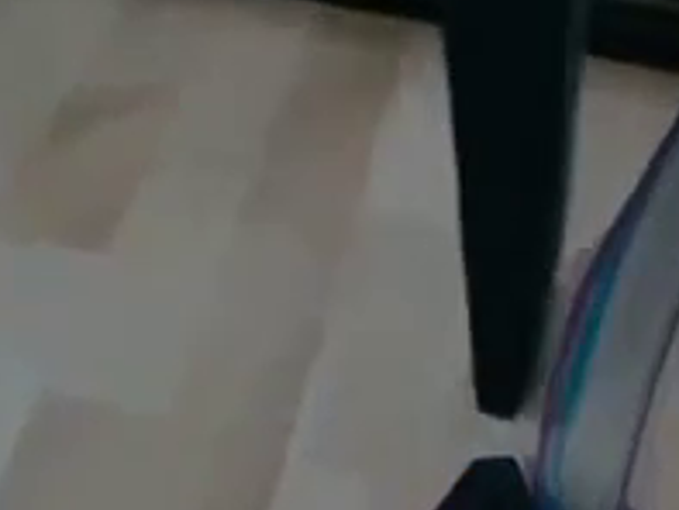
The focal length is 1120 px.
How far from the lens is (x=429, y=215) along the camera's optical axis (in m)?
0.441

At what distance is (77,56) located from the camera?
1.608 feet

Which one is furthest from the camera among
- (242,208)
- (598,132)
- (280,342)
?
(598,132)

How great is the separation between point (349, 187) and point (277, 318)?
0.071 metres

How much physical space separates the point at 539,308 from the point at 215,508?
275 mm

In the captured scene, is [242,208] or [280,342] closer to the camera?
[280,342]

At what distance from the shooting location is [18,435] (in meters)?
0.371

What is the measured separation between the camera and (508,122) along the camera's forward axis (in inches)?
3.83

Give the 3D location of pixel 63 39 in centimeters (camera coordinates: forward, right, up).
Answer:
(49.6, -11.7, 9.2)

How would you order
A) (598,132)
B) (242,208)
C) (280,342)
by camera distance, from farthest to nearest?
(598,132)
(242,208)
(280,342)

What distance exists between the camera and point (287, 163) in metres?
0.456

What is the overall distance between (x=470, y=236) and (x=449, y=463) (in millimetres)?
281

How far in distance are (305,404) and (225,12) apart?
0.210m

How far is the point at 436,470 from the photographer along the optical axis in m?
0.369

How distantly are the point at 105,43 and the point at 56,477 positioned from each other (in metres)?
0.211

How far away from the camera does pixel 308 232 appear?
1.421 feet

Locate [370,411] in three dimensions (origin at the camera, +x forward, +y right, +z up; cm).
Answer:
(38.2, 1.1, -5.4)

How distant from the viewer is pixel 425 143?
467 millimetres

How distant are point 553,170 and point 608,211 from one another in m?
0.364

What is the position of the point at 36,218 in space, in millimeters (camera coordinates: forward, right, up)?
(431, -113, 13)

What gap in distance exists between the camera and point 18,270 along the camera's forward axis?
0.414 m
